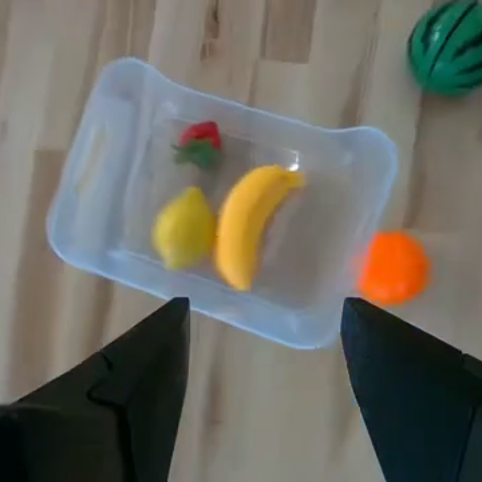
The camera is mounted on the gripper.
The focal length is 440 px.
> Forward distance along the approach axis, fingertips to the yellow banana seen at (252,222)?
20.0 cm
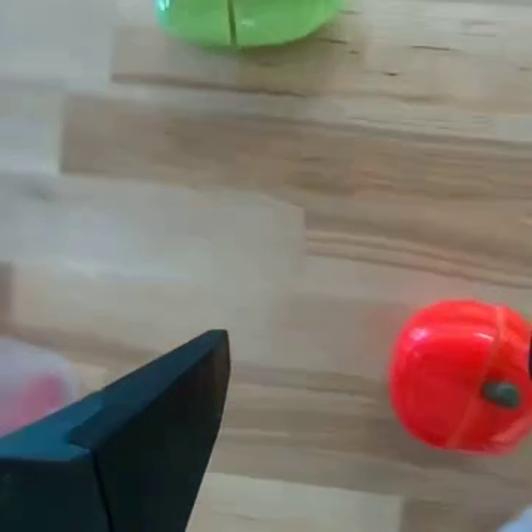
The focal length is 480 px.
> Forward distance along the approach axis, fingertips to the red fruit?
4.0 cm
